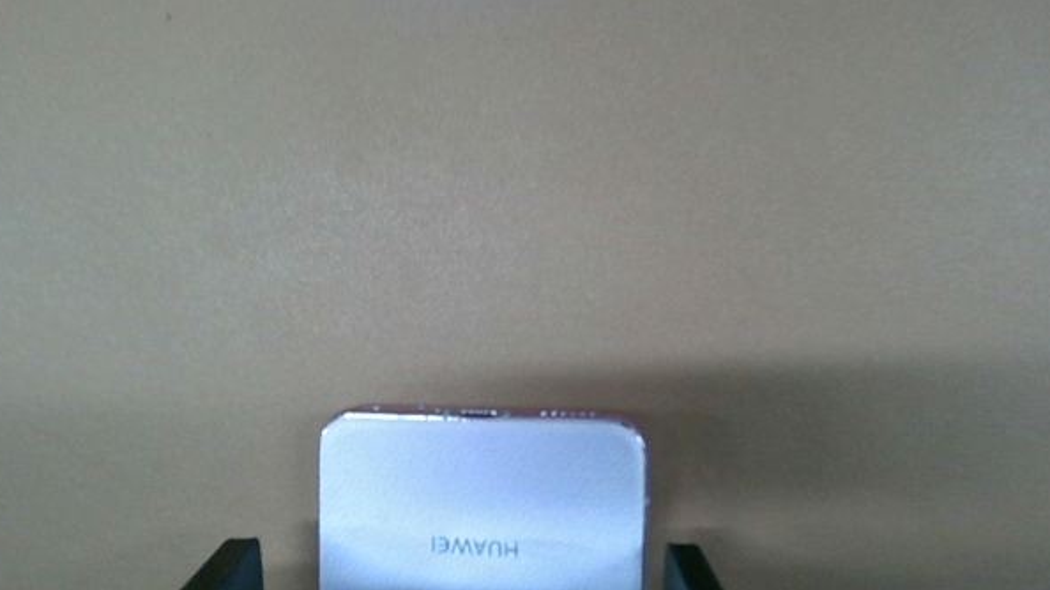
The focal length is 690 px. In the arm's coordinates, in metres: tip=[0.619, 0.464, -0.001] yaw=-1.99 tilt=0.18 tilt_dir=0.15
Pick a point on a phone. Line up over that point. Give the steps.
Phone: pixel (481, 574)
Going straight down, the gripper lands at: (470, 560)
Gap right in the image ≈ 0.005 m
Gap up in the image ≈ 0.002 m
Image right, in the arm's axes = (cos(yaw), sin(yaw)) = (cos(-1.99), sin(-1.99)) = (-0.407, -0.913)
Image up, in the arm's axes = (-sin(yaw), cos(yaw)) = (0.913, -0.407)
Move = gap right × image right + gap up × image up = 0.005 × (-0.407, -0.913) + 0.002 × (0.913, -0.407) = (0.000, -0.005) m
Target = tip + move = (0.619, 0.464) + (0.000, -0.005) = (0.619, 0.459) m
Length of the move = √(0.000² + (-0.005)²) = 0.005 m
Lined up already (within 0.02 m)? 0.005 < 0.02, so yes
